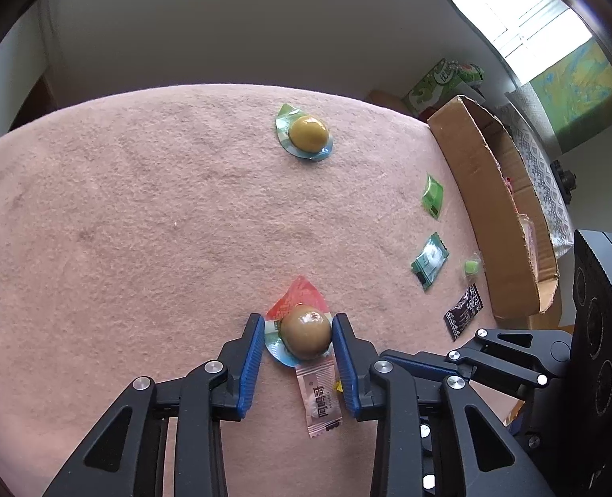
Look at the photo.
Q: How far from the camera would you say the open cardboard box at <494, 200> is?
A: about 7.6 inches
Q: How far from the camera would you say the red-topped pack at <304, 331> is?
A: about 4.5 inches
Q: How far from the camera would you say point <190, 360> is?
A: about 4.1 inches
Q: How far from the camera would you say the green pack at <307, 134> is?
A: about 6.1 inches
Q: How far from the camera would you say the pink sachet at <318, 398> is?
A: about 4.6 inches
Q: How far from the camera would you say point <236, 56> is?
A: about 18.6 inches
